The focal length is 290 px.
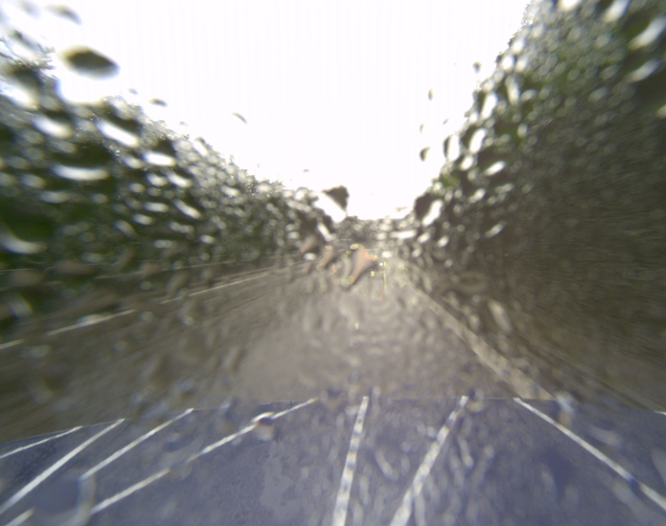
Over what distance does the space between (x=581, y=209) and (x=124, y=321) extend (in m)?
10.2

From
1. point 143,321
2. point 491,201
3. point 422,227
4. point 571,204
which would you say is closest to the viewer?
point 571,204

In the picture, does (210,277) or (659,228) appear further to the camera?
(210,277)

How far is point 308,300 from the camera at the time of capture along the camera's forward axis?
9.66 m

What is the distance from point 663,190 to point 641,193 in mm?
316

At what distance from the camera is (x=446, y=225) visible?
1374 centimetres

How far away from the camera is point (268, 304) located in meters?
9.24

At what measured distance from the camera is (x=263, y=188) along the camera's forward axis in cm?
5080

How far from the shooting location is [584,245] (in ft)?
13.9

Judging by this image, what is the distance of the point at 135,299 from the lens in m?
10.6

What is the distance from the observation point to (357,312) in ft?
25.0

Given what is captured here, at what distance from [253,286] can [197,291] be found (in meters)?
2.16

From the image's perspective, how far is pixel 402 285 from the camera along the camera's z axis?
1211 cm

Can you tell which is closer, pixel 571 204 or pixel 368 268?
pixel 571 204

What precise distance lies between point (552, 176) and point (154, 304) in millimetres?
11717

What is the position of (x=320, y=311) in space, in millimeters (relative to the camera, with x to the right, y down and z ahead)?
(-264, 1251, 7747)

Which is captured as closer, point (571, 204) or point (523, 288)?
point (571, 204)

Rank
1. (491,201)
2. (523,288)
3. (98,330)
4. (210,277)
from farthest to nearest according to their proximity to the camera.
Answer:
(210,277)
(491,201)
(98,330)
(523,288)

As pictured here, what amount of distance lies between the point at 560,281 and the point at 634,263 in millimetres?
1282

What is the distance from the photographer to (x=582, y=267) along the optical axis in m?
4.18

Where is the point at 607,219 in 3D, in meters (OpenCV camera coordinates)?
(4.06, -0.63, 3.86)

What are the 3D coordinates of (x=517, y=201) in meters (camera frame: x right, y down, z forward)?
(4.64, -1.52, 6.79)

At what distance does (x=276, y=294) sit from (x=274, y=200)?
52.5 meters
